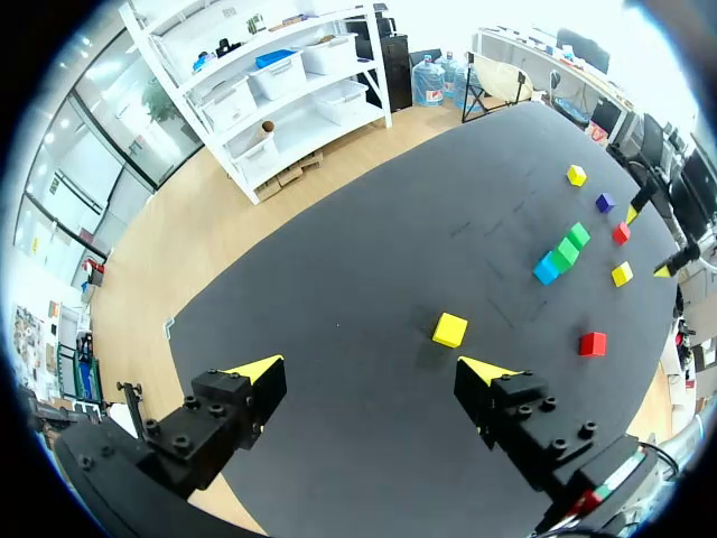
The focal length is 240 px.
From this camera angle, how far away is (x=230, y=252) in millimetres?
1313

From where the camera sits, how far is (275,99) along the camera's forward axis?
947 millimetres

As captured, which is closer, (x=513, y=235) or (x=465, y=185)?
(x=513, y=235)

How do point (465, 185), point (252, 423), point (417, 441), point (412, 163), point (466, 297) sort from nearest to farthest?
point (252, 423)
point (417, 441)
point (466, 297)
point (465, 185)
point (412, 163)

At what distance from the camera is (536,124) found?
40.3cm

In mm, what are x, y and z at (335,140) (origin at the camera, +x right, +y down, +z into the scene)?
(-250, -993, 1547)

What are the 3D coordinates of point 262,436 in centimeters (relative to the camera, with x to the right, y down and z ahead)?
(-14.8, 22.7, 24.7)

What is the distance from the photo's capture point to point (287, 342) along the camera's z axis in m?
0.295

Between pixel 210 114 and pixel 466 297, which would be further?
pixel 210 114

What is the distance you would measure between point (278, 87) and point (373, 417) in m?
1.418

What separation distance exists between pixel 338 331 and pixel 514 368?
0.232 metres

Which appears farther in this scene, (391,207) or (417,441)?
(391,207)

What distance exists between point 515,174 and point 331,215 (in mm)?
344

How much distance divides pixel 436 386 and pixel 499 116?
0.607 m

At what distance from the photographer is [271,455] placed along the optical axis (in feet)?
0.768

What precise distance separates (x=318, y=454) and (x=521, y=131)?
725mm

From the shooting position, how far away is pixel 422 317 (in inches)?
11.14

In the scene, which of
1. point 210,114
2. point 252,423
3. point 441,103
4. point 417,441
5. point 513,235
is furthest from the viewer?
point 441,103

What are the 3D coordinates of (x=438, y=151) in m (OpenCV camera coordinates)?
(0.130, -0.229, 0.387)

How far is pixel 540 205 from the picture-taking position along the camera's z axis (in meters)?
0.316

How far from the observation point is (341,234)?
34.5 cm

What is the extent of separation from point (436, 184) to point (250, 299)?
1.141ft

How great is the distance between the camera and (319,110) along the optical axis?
1.385m
